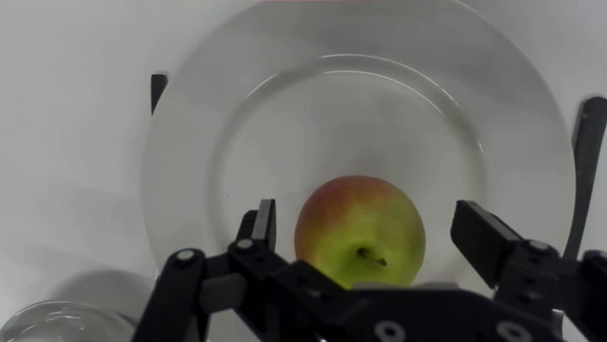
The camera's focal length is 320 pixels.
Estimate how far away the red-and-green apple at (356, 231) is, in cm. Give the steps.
Real size ≈ 6.4 cm
Endpoints: (293, 234), (424, 229)
Apparent size = √((424 - 293)² + (234 - 229)²) = 131 px
Depth = focal length × real size / apparent size = 320 × 6.4 / 131 = 15.6 cm
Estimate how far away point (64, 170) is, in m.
0.24
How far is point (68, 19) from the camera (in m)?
0.22
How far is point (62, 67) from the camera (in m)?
0.23
